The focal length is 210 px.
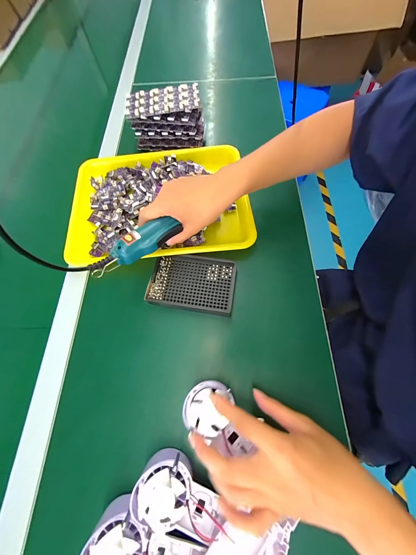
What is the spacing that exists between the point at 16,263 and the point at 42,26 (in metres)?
0.962

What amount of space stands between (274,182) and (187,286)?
0.705ft

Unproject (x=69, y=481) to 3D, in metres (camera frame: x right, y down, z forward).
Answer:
(-0.183, 0.270, 0.282)

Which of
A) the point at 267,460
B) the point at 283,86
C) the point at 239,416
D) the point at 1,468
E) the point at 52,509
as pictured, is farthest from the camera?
the point at 283,86

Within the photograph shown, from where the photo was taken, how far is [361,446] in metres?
0.315

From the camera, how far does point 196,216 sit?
12.19 inches

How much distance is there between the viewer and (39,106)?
3.646 feet

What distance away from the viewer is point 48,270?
1.035m

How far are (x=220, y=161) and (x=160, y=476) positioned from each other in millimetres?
534

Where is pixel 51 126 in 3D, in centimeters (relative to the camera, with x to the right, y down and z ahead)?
(-90.1, -87.2, 123.1)

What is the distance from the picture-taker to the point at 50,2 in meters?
0.872

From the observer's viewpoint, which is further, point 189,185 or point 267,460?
point 189,185

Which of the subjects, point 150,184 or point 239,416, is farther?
point 150,184

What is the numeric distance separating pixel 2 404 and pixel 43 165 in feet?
4.466

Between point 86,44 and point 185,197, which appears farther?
point 86,44

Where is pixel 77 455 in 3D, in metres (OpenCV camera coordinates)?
(-0.181, 0.248, 0.297)

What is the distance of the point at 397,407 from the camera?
29.6 centimetres

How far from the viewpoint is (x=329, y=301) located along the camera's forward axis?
1.357 ft

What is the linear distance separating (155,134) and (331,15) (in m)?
1.509

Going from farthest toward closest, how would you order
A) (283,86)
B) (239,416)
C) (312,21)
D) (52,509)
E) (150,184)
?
(312,21)
(283,86)
(150,184)
(52,509)
(239,416)

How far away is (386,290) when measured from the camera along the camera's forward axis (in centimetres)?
34.4

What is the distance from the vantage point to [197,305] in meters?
0.342

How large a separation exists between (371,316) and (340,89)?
1654 mm
